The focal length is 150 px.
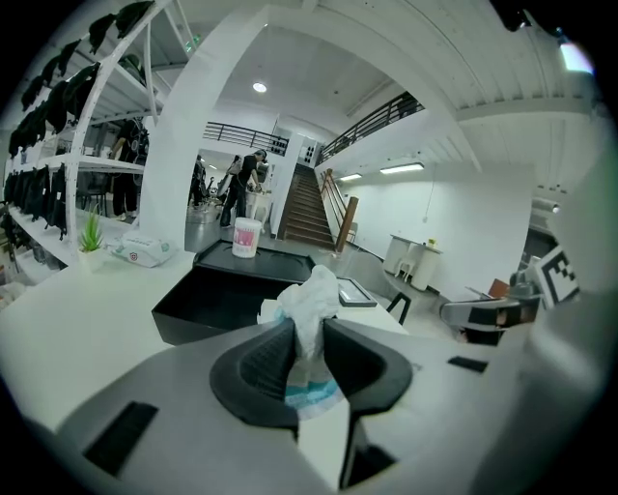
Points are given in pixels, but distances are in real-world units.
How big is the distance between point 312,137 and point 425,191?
199.53 inches

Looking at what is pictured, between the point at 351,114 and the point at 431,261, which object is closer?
the point at 431,261

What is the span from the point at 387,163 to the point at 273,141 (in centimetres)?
432.2

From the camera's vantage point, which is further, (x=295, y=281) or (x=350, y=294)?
(x=350, y=294)

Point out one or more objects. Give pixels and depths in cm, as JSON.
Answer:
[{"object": "box", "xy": [207, 305], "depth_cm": 21.2}, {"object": "packet", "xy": [311, 302], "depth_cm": 10.0}]

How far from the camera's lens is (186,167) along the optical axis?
697 mm

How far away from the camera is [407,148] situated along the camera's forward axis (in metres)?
2.331

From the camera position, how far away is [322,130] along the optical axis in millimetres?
5301

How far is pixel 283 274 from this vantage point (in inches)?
10.91

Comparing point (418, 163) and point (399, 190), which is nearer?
point (418, 163)

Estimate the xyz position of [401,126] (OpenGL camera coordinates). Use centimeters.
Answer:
(166.2, 218.4, -190.4)

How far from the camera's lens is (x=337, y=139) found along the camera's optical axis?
4.769 metres

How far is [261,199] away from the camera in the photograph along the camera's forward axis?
8.738 feet

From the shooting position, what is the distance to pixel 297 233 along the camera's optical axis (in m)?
3.304

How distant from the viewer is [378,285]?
1.054 meters

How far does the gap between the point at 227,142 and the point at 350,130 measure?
4.435m

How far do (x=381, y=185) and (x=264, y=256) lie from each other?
4.582 meters

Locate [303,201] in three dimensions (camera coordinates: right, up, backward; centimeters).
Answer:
(-14.7, 137.2, -422.6)
